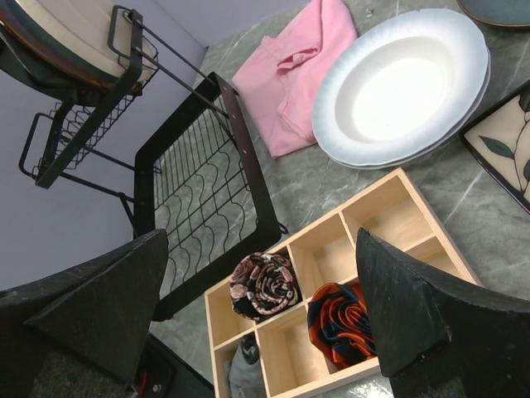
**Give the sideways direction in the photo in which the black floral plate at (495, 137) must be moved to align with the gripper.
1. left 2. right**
1.

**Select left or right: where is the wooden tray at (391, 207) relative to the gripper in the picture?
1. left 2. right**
2.

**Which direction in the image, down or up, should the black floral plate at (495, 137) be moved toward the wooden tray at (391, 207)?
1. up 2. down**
2.

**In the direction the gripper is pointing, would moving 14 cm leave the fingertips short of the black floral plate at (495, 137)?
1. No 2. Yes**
2.

